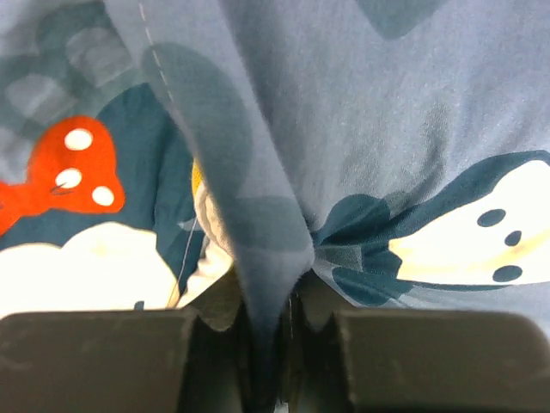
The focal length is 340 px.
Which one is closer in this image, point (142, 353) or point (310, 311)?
point (142, 353)

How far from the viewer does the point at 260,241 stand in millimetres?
109

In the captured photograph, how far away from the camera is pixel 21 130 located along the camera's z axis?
0.437 feet

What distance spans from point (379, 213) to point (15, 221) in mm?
167

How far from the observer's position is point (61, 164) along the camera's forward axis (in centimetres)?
14.6

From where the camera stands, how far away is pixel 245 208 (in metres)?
0.110

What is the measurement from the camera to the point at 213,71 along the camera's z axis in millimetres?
105

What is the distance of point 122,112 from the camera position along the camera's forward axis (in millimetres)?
137

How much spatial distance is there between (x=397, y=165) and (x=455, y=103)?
0.111 ft

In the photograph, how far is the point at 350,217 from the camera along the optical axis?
6.08 inches

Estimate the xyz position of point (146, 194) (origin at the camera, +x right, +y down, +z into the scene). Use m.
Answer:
(-0.058, -0.005, 0.155)

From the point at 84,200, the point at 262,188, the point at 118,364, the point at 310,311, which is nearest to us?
the point at 118,364

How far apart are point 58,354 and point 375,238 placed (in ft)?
0.495

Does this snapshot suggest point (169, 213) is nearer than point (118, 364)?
No

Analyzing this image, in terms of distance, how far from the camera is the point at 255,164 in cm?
11.0

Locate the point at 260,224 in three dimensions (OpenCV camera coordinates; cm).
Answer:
(-0.4, 0.6, 11.1)
